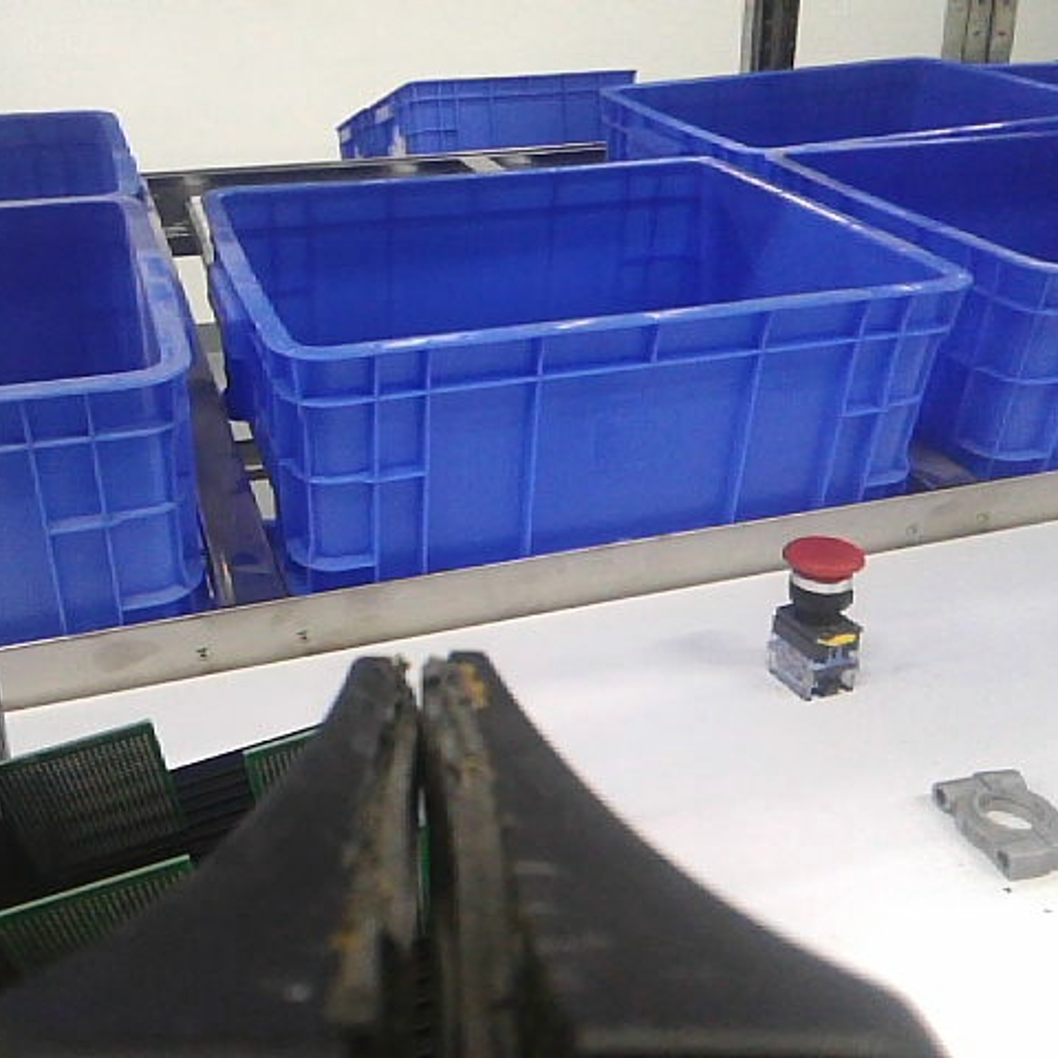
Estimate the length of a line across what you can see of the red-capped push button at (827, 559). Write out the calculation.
True size ~ 3.8 cm
Endpoints: (787, 559), (865, 559)
Size in the image = 865 - 787 = 78 px
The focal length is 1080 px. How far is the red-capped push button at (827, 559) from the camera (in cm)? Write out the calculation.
Distance from the camera = focal length * true size / size in the image = 1080 * 3.8 / 78 = 52.6 cm
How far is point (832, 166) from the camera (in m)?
0.94
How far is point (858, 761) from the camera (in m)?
0.51
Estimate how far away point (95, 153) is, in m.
1.06
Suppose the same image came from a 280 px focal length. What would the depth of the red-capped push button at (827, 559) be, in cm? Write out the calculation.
Distance from the camera = focal length * true size / size in the image = 280 * 3.8 / 78 = 13.6 cm
